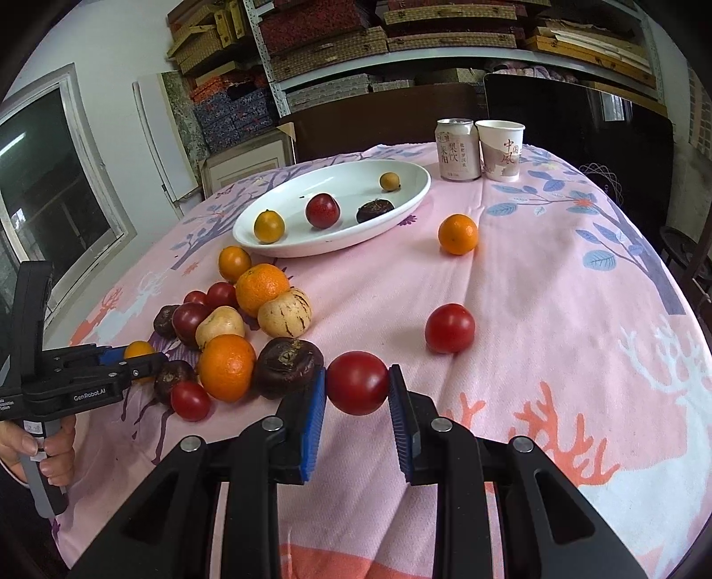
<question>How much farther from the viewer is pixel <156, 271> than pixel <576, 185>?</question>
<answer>4.6 inches farther.</answer>
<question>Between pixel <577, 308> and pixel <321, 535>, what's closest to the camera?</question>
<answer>Pixel <321, 535>.</answer>
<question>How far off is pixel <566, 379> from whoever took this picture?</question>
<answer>4.8 inches, roughly.</answer>
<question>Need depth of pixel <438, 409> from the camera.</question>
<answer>The camera is 5.3 inches from pixel <438, 409>.</answer>
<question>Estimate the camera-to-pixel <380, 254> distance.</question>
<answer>Depth: 10.1 inches.</answer>
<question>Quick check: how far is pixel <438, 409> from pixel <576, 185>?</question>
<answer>About 14.4 inches apart.</answer>
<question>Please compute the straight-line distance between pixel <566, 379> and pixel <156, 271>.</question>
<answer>Estimated: 21.5 inches.</answer>
